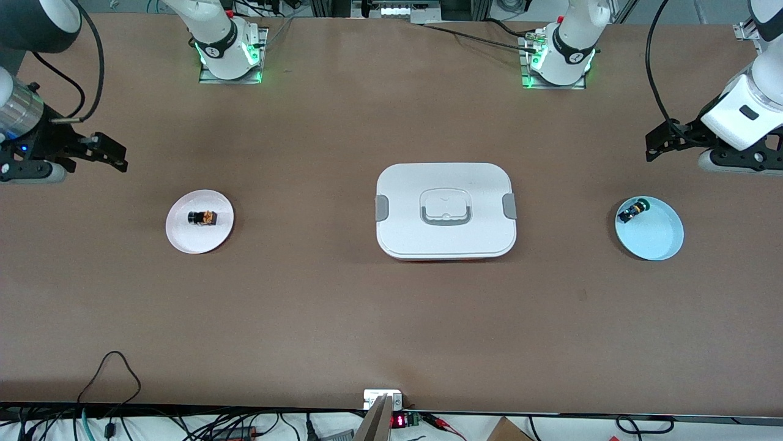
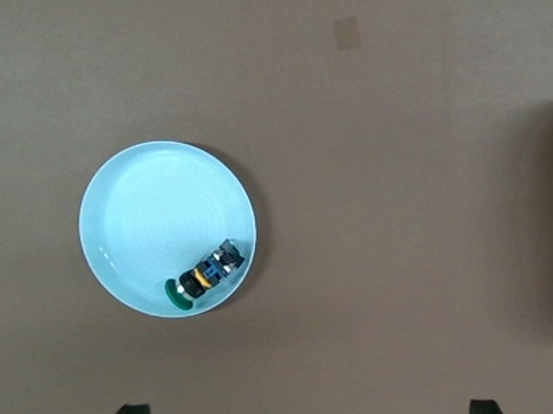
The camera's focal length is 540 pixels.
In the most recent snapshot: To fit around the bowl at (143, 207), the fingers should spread 18.7 centimeters.
